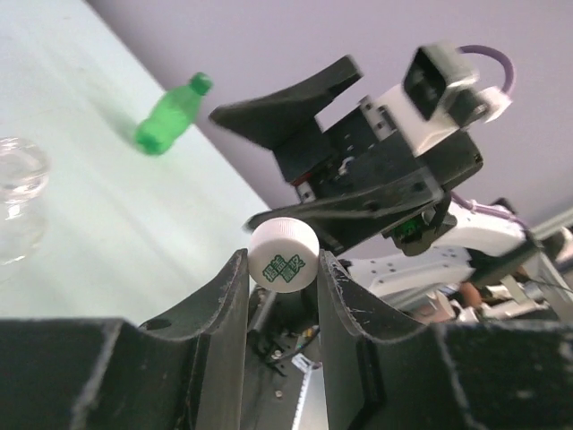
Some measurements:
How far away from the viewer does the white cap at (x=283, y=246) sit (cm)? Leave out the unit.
13.2

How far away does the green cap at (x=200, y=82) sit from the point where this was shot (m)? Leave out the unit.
0.523

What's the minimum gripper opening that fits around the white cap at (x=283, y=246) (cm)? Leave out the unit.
2.7

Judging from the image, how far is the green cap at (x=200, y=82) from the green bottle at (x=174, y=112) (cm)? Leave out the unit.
6.4

